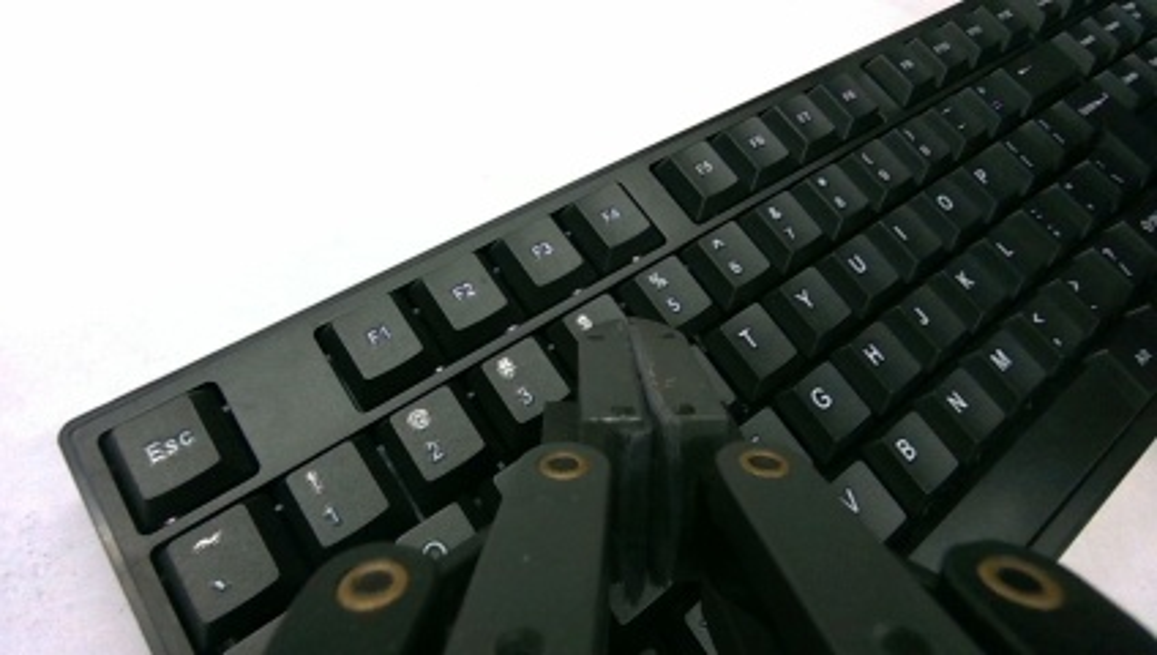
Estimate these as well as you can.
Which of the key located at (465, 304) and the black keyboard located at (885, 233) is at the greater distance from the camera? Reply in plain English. Between the black keyboard located at (885, 233) and the key located at (465, 304), the one that lies farther from the camera is the black keyboard.
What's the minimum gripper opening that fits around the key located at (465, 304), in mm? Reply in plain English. The width of the key located at (465, 304) is 15 mm.
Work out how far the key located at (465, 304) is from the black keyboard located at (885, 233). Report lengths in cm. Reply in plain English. The vector from the key located at (465, 304) to the black keyboard located at (885, 233) has a length of 10.6 cm.
